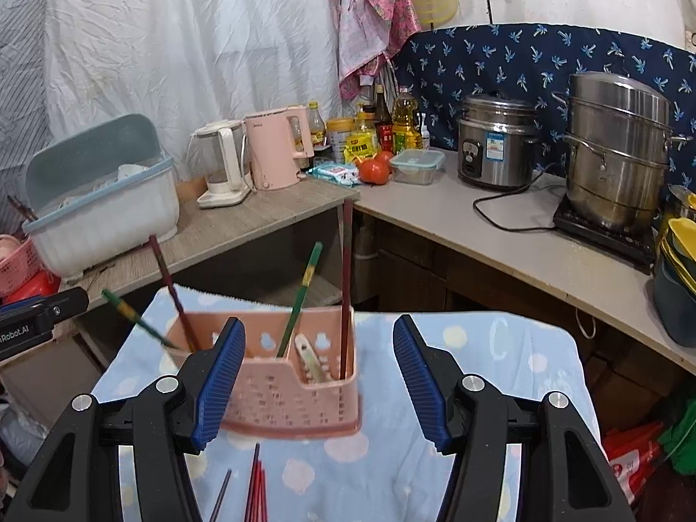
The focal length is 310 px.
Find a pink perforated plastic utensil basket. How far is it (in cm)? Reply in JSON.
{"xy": [273, 401], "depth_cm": 27.6}
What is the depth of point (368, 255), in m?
1.03
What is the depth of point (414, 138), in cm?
100.8
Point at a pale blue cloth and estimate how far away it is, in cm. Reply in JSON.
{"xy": [362, 496], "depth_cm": 23.5}
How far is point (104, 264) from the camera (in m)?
0.63
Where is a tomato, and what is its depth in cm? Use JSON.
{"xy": [373, 171], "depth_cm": 89.4}
